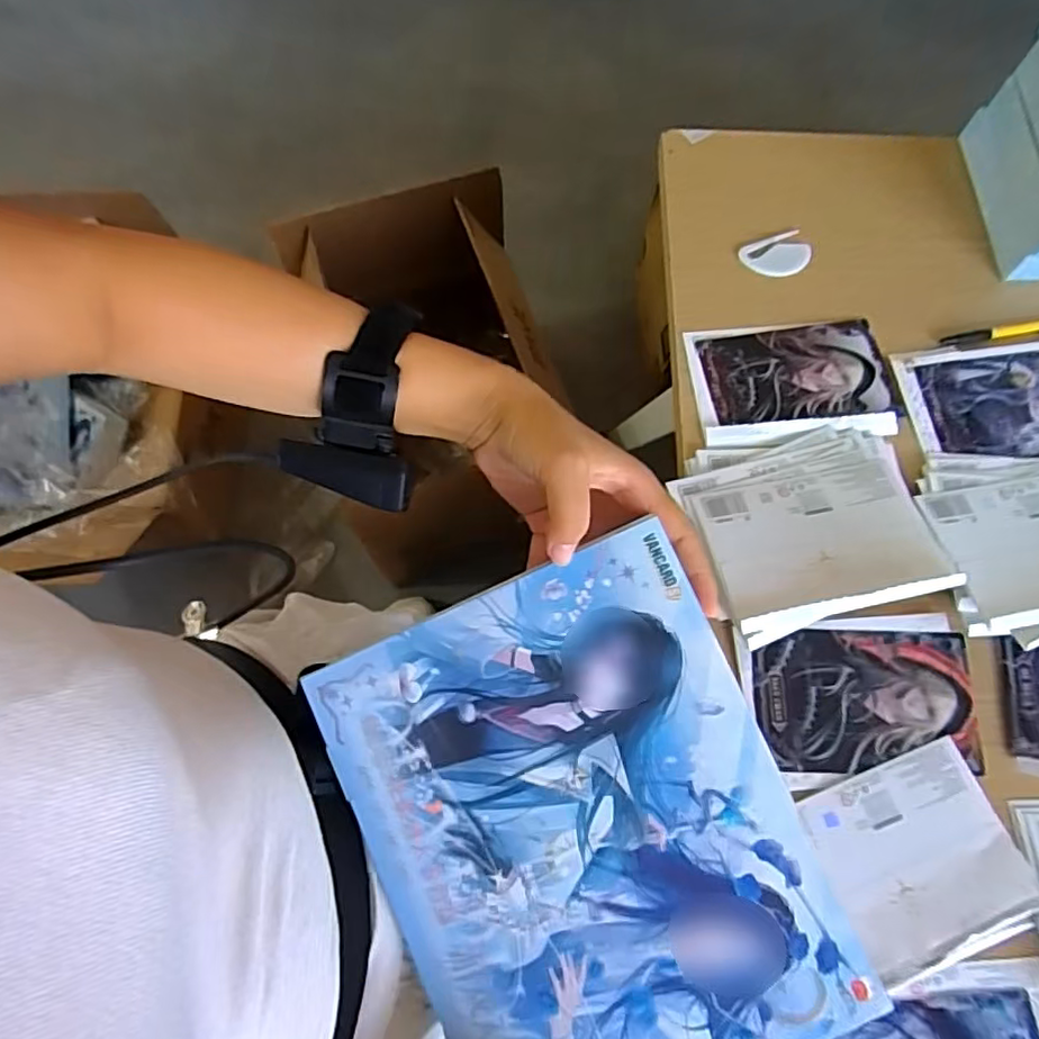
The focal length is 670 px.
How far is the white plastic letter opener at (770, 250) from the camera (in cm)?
66.8
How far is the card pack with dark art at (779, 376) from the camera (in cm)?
62.0
